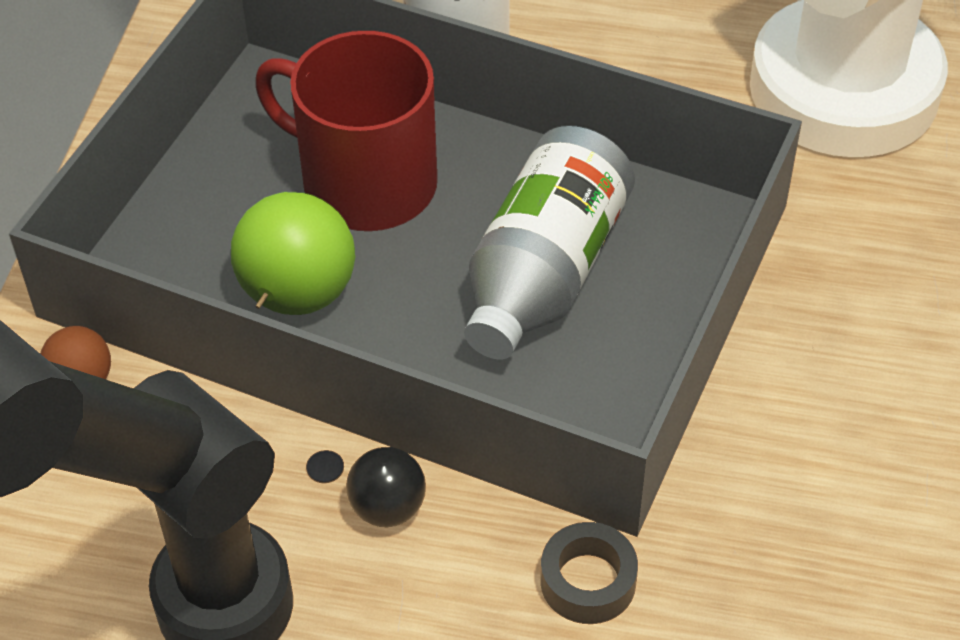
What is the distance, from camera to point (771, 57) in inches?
44.66

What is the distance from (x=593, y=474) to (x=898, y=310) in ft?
0.789

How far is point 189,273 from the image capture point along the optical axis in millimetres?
1069

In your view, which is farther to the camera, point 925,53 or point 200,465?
point 925,53

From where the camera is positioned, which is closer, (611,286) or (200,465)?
(200,465)

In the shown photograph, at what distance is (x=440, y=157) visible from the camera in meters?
1.127

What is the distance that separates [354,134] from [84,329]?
0.620ft

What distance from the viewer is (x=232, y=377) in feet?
3.311

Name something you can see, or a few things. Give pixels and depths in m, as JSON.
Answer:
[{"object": "mug", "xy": [361, 94], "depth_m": 1.109}]

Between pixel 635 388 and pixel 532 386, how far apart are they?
0.059m

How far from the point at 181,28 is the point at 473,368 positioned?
11.24 inches

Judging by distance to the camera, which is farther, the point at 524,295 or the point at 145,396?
the point at 524,295

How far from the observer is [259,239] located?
0.999 metres

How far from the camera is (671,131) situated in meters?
1.088

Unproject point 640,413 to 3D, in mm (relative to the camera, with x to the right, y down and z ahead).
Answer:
(90, 53, 1002)

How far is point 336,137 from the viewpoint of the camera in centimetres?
102.8

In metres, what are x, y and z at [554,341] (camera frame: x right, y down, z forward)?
(0.043, 0.013, 1.034)

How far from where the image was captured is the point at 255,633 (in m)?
0.892
